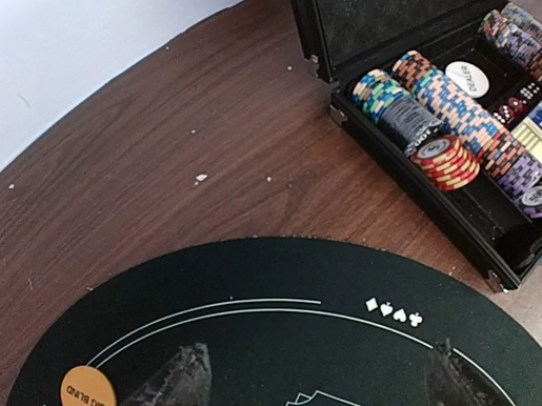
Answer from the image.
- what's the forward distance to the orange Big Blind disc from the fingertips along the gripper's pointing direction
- About 4.1 cm.
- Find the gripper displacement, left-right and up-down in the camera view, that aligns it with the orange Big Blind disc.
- 16.3 cm to the left; 12.7 cm down.
